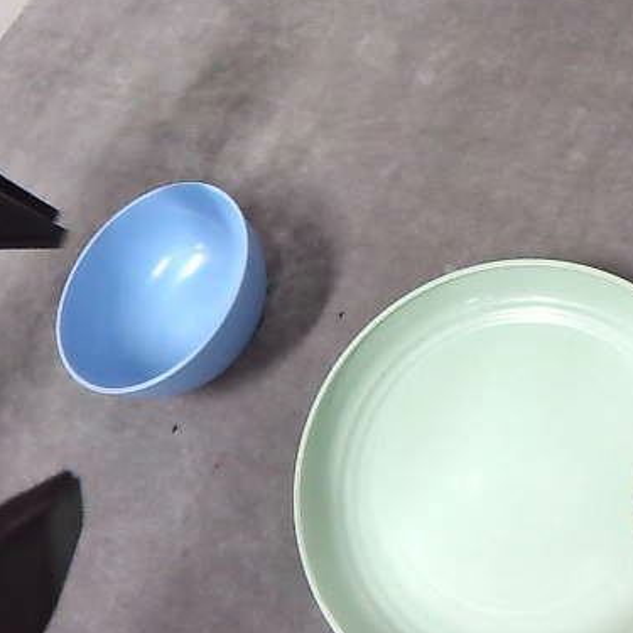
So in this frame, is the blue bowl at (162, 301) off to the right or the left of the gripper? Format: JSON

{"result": "left"}

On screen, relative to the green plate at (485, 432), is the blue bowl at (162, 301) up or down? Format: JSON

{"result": "up"}

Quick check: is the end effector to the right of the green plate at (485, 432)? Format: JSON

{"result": false}

